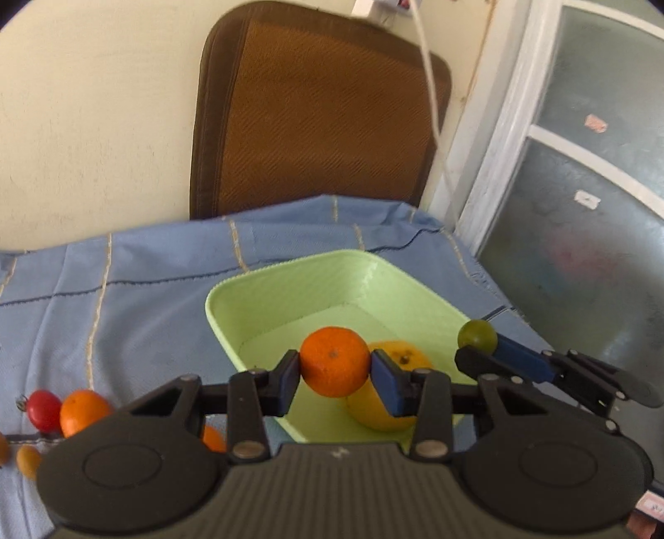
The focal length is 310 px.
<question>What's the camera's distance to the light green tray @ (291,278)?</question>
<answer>Somewhere near 0.254m.</answer>
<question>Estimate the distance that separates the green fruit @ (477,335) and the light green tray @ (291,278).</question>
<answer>~0.152m</answer>
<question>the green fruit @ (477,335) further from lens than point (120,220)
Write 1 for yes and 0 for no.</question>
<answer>0</answer>
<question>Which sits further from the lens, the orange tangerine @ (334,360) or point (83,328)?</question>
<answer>point (83,328)</answer>
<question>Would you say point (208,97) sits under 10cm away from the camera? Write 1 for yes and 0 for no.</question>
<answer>0</answer>
